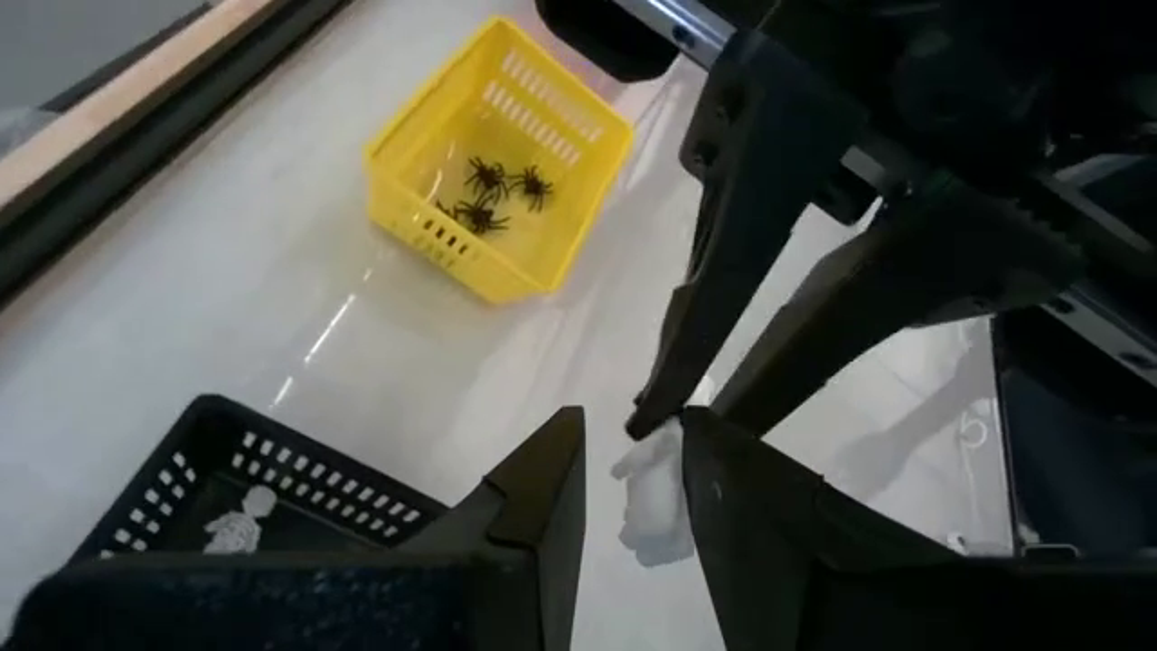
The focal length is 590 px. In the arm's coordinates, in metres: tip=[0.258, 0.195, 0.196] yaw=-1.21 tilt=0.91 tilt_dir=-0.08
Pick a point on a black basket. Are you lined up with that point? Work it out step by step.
Black basket: at (348, 509)
Going straight down, the gripper lands at: (637, 432)
Offset right in the image: about -0.026 m
Offset up in the image: about 0.008 m, ignoring height (the point only appears below the landing spot because of the viewpoint)
Image right, in the arm's axes = (cos(yaw), sin(yaw)) = (cos(-1.21), sin(-1.21)) = (0.353, -0.936)
Image up, in the arm's axes = (-sin(yaw), cos(yaw)) = (0.936, 0.353)
Move = offset right * image right + offset up * image up = -0.026 * (0.353, -0.936) + 0.008 * (0.936, 0.353) = (-0.002, 0.027) m
Goal = tip + move = (0.258, 0.195) + (-0.002, 0.027) = (0.256, 0.222) m
Distance to move = sqrt((-0.002)^2 + 0.027^2) = 0.027 m
Lined up (within 0.02 m)? 0.027 >= 0.02, so no
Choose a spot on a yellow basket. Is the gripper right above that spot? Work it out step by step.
Yellow basket: at (503, 109)
Going straight down, the gripper lands at: (637, 432)
Offset right in the image: about 0.030 m, ignoring height (the point only appears left of the landing spot because of the viewpoint)
Offset up in the image: about 0.269 m
Image right, in the arm's axes = (cos(yaw), sin(yaw)) = (cos(-1.21), sin(-1.21)) = (0.353, -0.936)
Image up, in the arm's axes = (-sin(yaw), cos(yaw)) = (0.936, 0.353)
Move = offset right * image right + offset up * image up = 0.030 * (0.353, -0.936) + 0.269 * (0.936, 0.353) = (0.262, 0.067) m
Goal = tip + move = (0.258, 0.195) + (0.262, 0.067) = (0.520, 0.262) m
Distance to move = sqrt(0.262^2 + 0.067^2) = 0.270 m
Lined up (within 0.02 m)? 0.270 >= 0.02, so no
